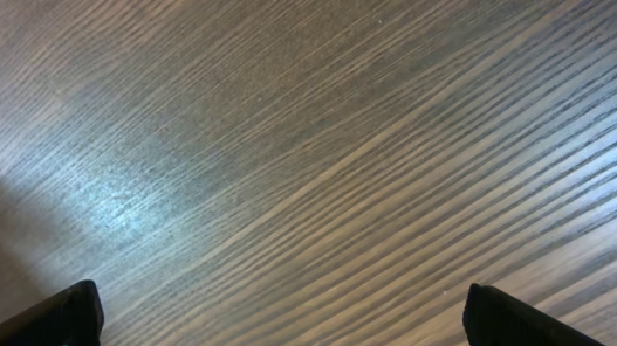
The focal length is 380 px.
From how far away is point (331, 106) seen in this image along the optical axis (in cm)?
20.5

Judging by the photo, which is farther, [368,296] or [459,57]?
[368,296]

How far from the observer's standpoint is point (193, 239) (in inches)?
9.05

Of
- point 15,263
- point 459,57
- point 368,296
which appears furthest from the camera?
point 15,263

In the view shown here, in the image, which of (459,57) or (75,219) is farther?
(75,219)

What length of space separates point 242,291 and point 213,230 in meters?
0.042

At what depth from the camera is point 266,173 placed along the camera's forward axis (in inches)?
8.52

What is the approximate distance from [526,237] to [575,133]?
0.059m

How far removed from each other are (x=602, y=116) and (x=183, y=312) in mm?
260

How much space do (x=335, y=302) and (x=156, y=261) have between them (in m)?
0.114

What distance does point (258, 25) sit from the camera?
0.199 meters

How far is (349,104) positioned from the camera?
8.01 inches

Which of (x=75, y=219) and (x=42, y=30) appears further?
(x=75, y=219)

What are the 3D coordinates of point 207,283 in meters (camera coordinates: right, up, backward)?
(-0.063, -0.069, -0.236)

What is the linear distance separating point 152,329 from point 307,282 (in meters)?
0.110

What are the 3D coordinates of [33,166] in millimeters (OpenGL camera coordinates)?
(-174, 4, -231)

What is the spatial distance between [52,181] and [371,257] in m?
0.203

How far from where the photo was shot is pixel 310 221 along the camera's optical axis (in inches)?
8.66

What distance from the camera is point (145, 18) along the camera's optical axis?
20.4 cm

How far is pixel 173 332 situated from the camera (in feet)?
0.807

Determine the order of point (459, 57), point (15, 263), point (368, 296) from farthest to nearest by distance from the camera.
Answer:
point (15, 263) > point (368, 296) > point (459, 57)

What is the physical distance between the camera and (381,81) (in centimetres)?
19.9

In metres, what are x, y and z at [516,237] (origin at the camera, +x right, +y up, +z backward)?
(0.113, -0.035, -0.210)
